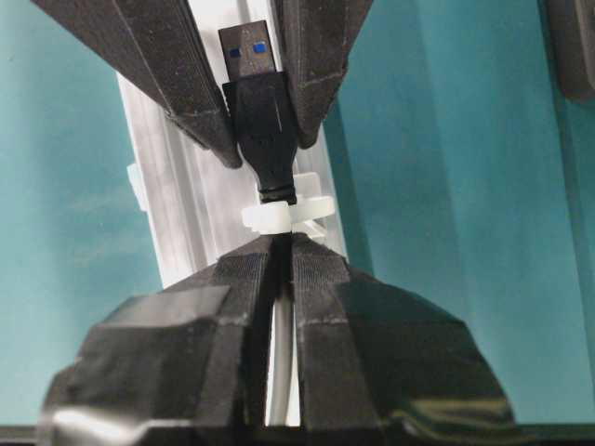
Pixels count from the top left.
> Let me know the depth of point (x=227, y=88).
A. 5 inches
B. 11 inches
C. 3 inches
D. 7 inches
A.
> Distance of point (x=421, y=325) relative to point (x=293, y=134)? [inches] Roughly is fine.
2 inches
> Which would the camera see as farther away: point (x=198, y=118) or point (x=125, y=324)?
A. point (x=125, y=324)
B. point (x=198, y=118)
B.
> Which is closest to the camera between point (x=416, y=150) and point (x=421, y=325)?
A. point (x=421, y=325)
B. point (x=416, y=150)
A.
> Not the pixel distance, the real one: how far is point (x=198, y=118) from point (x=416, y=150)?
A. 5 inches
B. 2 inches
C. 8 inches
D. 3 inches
A.
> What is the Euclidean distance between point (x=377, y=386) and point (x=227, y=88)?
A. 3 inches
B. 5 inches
A.
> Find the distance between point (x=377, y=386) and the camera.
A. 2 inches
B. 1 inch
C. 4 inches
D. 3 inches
D.
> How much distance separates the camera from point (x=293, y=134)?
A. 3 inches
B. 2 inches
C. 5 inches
C.
